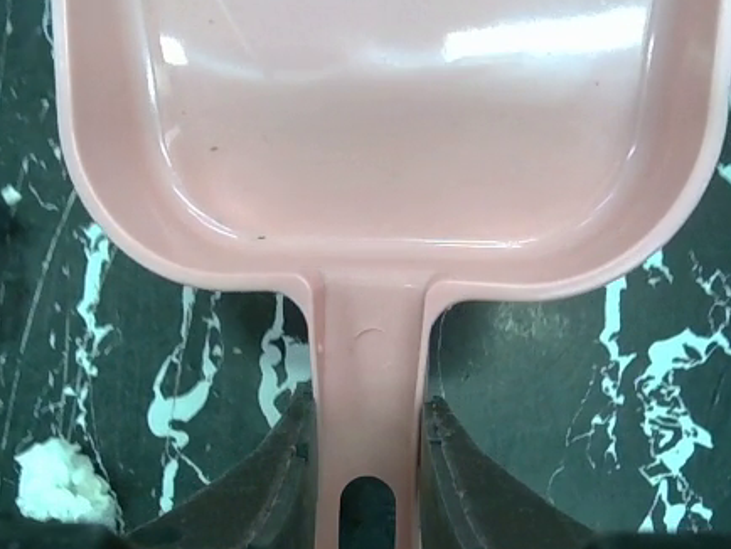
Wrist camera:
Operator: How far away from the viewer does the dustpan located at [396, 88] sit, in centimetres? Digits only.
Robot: 16.1
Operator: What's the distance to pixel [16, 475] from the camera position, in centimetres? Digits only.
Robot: 23.0
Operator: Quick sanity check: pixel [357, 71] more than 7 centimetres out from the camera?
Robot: Yes.
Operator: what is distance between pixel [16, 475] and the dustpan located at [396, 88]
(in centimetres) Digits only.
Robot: 18.8
